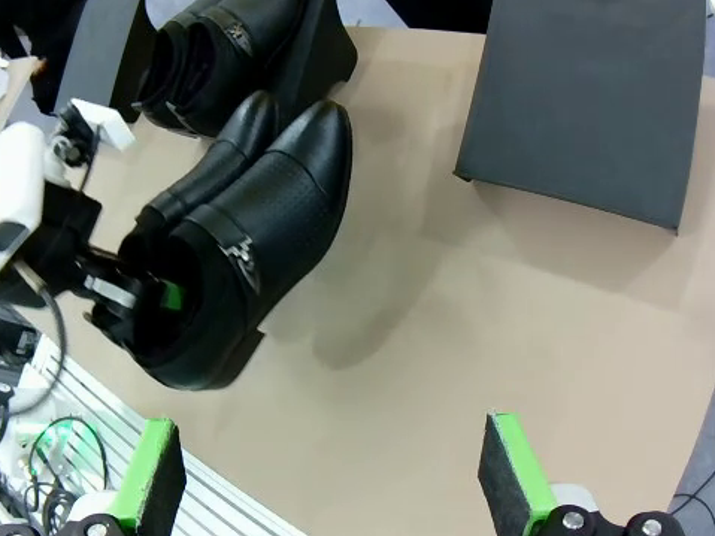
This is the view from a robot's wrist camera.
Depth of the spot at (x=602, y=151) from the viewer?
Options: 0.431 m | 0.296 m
0.431 m
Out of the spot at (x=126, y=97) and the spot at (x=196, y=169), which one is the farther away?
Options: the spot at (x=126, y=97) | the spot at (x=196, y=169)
the spot at (x=126, y=97)
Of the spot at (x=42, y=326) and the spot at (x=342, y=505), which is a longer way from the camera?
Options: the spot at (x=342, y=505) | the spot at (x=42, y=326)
the spot at (x=42, y=326)
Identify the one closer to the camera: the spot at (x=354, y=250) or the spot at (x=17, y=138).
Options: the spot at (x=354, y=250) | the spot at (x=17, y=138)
the spot at (x=17, y=138)
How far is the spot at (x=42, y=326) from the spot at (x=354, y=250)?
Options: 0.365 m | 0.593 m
0.593 m
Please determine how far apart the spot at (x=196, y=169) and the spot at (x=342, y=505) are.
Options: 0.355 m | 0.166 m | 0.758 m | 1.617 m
0.355 m
